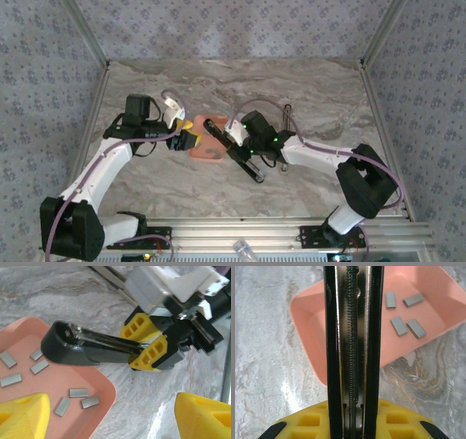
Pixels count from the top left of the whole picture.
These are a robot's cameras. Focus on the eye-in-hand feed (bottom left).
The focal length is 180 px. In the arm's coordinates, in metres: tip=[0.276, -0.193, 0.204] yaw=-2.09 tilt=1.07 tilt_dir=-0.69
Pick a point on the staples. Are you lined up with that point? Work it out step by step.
Staples: at (39, 366)
Going straight down, the gripper lands at: (73, 436)
Error right in the picture ≈ -0.061 m
Error up in the picture ≈ 0.091 m
Picture right, in the arm's axes = (cos(yaw), sin(yaw)) = (cos(-2.09), sin(-2.09)) = (-0.496, -0.868)
Picture up, in the arm's axes = (-sin(yaw), cos(yaw)) = (0.868, -0.496)
Move = error right · picture right + error up · picture up = -0.061 · (-0.496, -0.868) + 0.091 · (0.868, -0.496) = (0.109, 0.008) m
Target = tip + move = (0.276, -0.193) + (0.109, 0.008) = (0.385, -0.185) m
Distance to move = √(0.109² + 0.008²) = 0.109 m
Lined up (within 0.02 m)? 0.109 ≥ 0.02, so no
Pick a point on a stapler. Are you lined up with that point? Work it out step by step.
Stapler: at (84, 348)
Going straight down, the gripper lands at: (73, 436)
Error right in the picture ≈ -0.013 m (measured in the arm's xy plane; from this camera angle, the point appears right of the landing spot)
Error up in the picture ≈ 0.048 m
Picture right, in the arm's axes = (cos(yaw), sin(yaw)) = (cos(-2.09), sin(-2.09)) = (-0.496, -0.868)
Picture up, in the arm's axes = (-sin(yaw), cos(yaw)) = (0.868, -0.496)
Move = error right · picture right + error up · picture up = -0.013 · (-0.496, -0.868) + 0.048 · (0.868, -0.496) = (0.048, -0.013) m
Target = tip + move = (0.276, -0.193) + (0.048, -0.013) = (0.324, -0.206) m
Distance to move = √(0.048² + (-0.013)²) = 0.050 m
Lined up (within 0.02 m)? 0.050 ≥ 0.02, so no
